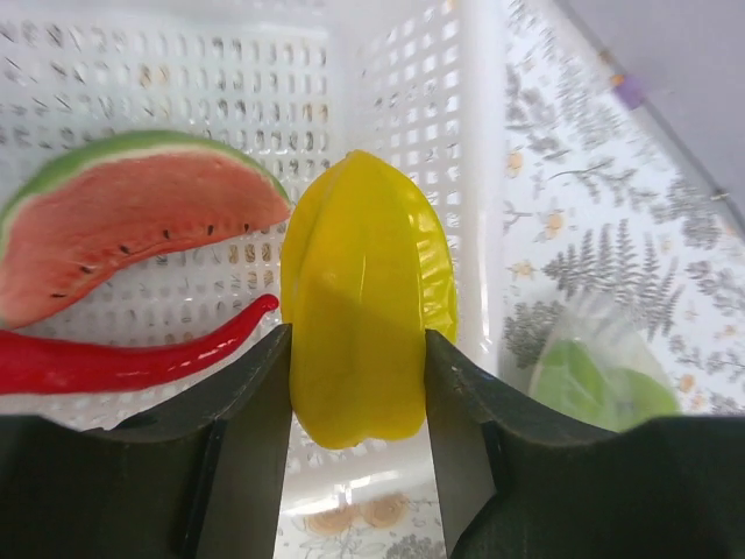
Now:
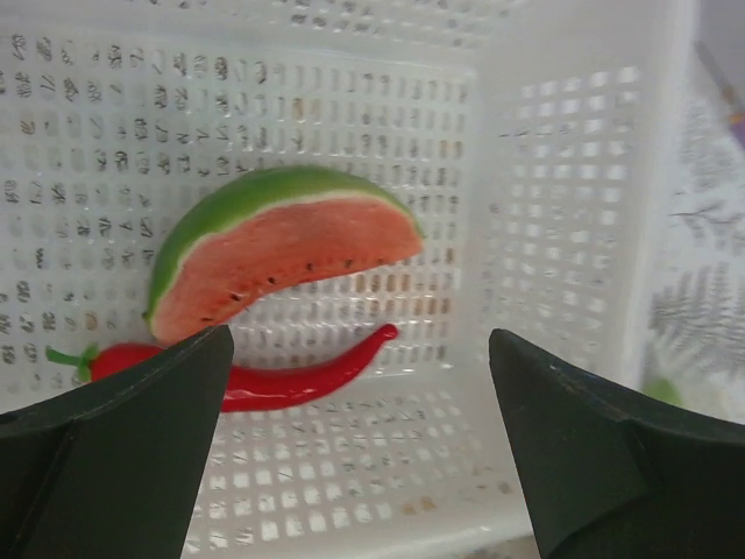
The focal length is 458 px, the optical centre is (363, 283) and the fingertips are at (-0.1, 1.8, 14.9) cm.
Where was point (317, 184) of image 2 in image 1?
[150, 139]
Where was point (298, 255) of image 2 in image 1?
[148, 220]
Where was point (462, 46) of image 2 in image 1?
[308, 5]
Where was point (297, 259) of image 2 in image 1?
[148, 224]
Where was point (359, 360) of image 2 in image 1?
[237, 332]
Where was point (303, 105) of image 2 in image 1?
[151, 73]
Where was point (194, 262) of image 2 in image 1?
[23, 228]
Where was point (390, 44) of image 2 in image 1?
[234, 7]
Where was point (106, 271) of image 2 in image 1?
out of view
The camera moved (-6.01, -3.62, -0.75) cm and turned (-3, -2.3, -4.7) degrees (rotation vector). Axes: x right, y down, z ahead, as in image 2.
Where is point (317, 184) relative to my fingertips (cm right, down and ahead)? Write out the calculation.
Same point in image 1: (150, 139)
Lens distortion: small
Without the rotation = (150, 139) rotated by (3, 2.3, 4.7) degrees = (182, 99)
Parallax in x = 182 - 317 = -135 px
Pixels from centre = 182 - 363 = -181 px
Depth = (focal length * move right - pixels from centre * move ahead) / parallax = (458 * (-6.01) - (-181) * (-0.75)) / (-135) = (-2752.58 - 135.75) / (-135) = -2888.33 / (-135) = 21.4 cm
Right of the camera = (x - centre x) * depth / focal length = (317 - 363) * 21.4 / 458 = -2.1 cm
Down from the camera = (y - centre y) * depth / focal length = (184 - 283) * 21.4 / 458 = -4.6 cm
Offset = (right, down, depth) - fingertips = (-2.1, -4.6, 21.4) - (-0.1, 1.8, 14.9) = (-2.0, -6.4, 6.5) cm
Between the fingers? no
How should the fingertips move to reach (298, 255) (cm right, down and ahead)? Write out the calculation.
Same point in image 1: (148, 220)
Lens distortion: small
Without the rotation = (148, 220) rotated by (3, 2.3, 4.7) degrees = (175, 180)
Parallax in x = 175 - 298 = -123 px
Pixels from centre = 175 - 363 = -188 px
Depth = (focal length * move right - pixels from centre * move ahead) / parallax = (458 * (-6.01) - (-188) * (-0.75)) / (-123) = (-2752.58 - 141) / (-123) = -2893.58 / (-123) = 23.5 cm
Right of the camera = (x - centre x) * depth / focal length = (298 - 363) * 23.5 / 458 = -3.3 cm
Down from the camera = (y - centre y) * depth / focal length = (255 - 283) * 23.5 / 458 = -1.4 cm
Offset = (right, down, depth) - fingertips = (-3.3, -1.4, 23.5) - (-0.1, 1.8, 14.9) = (-3.2, -3.2, 8.6) cm
Between the fingers? no
